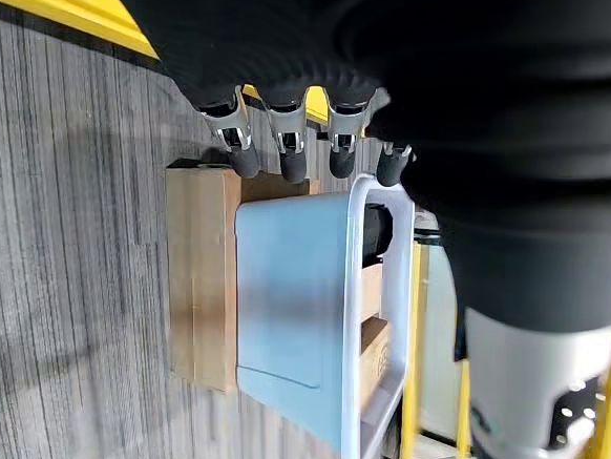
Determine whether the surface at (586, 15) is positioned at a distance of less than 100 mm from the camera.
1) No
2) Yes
2) Yes
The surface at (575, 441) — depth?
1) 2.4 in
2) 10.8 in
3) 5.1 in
1) 2.4 in
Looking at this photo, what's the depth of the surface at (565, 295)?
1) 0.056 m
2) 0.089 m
1) 0.056 m
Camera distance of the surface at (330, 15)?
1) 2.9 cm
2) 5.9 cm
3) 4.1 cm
2) 5.9 cm
